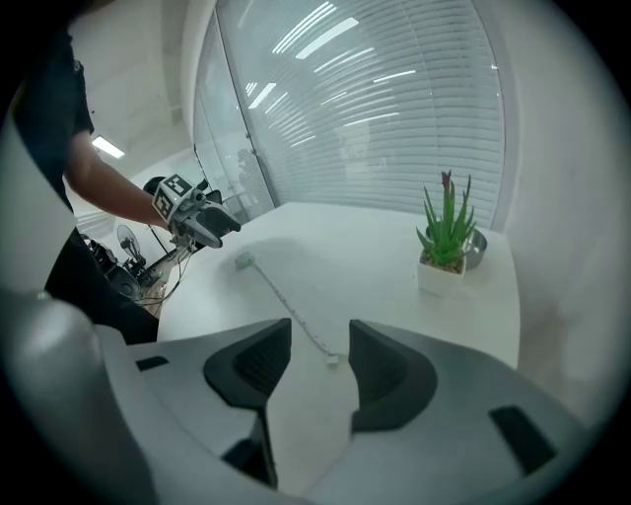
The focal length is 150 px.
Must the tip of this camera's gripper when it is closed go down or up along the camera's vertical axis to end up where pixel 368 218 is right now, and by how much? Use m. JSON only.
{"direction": "up", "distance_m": 0.129}

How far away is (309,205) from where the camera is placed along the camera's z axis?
574mm

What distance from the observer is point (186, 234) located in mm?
266

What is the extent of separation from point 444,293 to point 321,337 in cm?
15.8

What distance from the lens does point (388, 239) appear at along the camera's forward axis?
0.891ft

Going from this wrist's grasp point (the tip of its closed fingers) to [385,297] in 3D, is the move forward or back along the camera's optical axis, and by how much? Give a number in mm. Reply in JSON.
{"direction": "forward", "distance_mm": 71}

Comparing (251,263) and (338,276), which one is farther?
(251,263)

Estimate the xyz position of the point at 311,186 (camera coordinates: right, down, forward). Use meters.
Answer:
(-0.034, -0.282, 0.651)

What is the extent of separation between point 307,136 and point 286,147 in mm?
158

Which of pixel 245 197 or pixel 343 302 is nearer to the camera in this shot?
pixel 343 302

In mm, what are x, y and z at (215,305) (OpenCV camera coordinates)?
(-197, 108, 241)

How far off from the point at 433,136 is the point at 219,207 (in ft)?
1.78

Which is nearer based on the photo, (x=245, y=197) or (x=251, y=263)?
(x=251, y=263)

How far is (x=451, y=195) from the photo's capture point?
0.362 ft

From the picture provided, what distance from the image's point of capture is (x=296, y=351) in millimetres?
149

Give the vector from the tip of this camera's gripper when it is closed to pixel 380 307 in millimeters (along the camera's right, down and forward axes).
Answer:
(83, 19, 62)

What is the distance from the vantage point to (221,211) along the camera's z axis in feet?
1.05

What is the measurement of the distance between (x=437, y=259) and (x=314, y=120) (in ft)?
1.86

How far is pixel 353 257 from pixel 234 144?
1.27 metres

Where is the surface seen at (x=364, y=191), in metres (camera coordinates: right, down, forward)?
(0.155, -0.193, 0.476)

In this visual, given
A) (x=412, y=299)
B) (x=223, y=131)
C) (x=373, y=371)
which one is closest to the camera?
(x=373, y=371)

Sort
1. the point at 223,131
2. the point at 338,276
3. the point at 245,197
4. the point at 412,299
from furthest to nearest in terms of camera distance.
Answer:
the point at 245,197, the point at 223,131, the point at 338,276, the point at 412,299

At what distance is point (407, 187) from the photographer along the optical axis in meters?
0.37

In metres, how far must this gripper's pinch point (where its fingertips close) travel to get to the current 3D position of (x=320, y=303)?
0.09

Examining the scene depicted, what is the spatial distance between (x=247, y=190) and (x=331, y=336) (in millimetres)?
1356

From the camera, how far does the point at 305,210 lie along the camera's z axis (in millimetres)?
537

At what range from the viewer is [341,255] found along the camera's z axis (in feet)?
0.89
